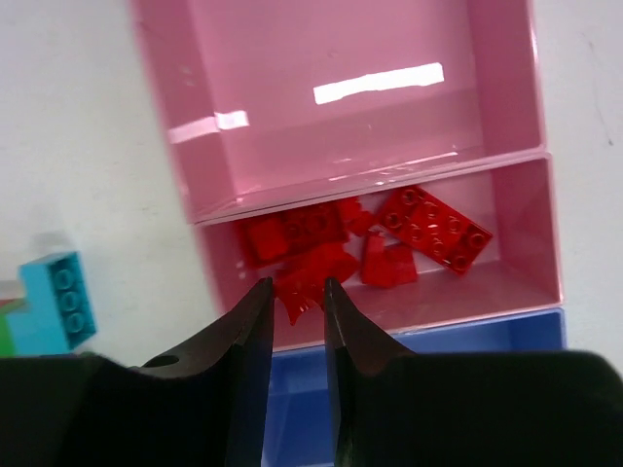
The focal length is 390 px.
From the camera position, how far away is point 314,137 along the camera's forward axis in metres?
0.240

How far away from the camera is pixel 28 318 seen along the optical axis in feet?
0.824

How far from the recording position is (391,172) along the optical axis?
0.782 ft

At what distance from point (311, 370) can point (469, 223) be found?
0.148 meters

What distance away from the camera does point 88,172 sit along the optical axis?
258mm

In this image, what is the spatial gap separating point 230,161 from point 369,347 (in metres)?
0.193

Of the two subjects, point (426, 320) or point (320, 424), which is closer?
point (426, 320)

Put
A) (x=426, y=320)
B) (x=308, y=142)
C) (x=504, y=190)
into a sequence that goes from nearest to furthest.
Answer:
(x=426, y=320)
(x=504, y=190)
(x=308, y=142)

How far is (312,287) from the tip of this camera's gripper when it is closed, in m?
0.080

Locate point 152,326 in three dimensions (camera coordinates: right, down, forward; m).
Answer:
(-0.118, 0.066, 0.281)

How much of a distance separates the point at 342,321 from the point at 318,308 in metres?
0.140

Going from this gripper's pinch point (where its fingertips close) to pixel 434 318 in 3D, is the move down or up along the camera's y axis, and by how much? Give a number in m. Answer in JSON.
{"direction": "down", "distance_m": 0.022}

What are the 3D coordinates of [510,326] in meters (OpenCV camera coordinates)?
(0.132, 0.060, 0.255)

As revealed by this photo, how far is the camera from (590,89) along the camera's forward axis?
0.226 meters

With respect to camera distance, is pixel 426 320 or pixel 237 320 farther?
pixel 426 320

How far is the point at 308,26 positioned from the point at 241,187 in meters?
0.105

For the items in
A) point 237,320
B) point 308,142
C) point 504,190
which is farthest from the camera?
point 308,142

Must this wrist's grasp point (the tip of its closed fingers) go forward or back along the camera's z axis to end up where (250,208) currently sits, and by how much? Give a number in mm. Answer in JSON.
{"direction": "forward", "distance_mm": 36}

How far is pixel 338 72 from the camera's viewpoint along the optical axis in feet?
0.757

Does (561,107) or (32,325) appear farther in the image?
(32,325)

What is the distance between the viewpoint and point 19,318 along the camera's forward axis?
0.252 meters

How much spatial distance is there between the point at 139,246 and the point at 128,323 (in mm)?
61

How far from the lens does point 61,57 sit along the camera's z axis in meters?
0.242

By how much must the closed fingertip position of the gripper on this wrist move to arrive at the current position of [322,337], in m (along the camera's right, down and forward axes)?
(0.010, 0.033, 0.051)

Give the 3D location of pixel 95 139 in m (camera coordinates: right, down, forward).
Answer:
(-0.144, -0.064, 0.252)

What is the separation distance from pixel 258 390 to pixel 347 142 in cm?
17.1

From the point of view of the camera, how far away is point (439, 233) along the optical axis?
227mm
